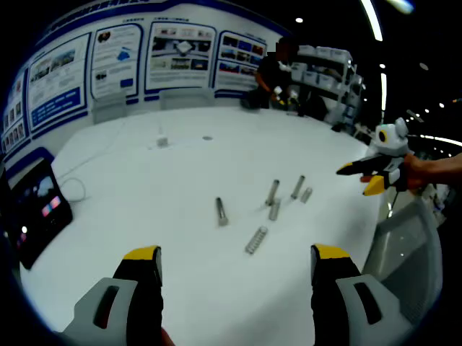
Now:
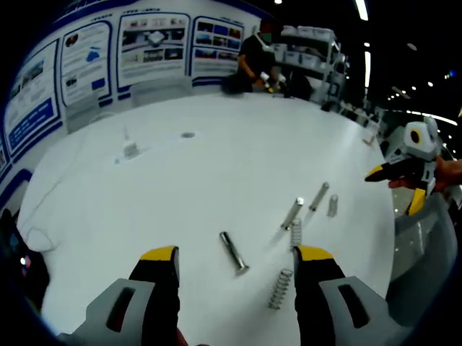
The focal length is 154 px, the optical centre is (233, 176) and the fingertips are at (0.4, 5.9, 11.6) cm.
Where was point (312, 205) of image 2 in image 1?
[293, 194]
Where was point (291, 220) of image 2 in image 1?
[272, 198]
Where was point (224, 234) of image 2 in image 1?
[218, 199]
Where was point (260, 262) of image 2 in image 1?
[243, 221]
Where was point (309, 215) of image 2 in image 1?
[289, 201]
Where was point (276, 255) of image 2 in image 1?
[256, 219]
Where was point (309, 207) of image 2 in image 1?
[290, 195]
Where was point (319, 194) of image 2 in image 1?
[298, 185]
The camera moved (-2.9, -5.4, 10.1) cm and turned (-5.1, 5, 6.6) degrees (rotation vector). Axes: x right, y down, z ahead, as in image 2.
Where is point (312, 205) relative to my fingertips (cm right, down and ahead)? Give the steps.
Match in image 1: (293, 194)
Lens distortion: too large to triangulate
Depth by eye ≈ 23.6 cm
Right of the camera ≈ 13.4 cm
Down from the camera ≈ 4.9 cm
Offset = (right, down, depth) − fingertips = (13.4, 4.9, 23.6) − (0.4, 5.9, 11.6) = (13.0, -1.0, 12.0) cm
Between the fingers? no
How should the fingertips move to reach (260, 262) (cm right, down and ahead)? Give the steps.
Match in image 1: (243, 221)
Lens distortion: too large to triangulate
Depth by eye ≈ 16.8 cm
Right of the camera ≈ 3.4 cm
Down from the camera ≈ 10.6 cm
Offset = (right, down, depth) − fingertips = (3.4, 10.6, 16.8) − (0.4, 5.9, 11.6) = (3.0, 4.7, 5.2) cm
Between the fingers? no
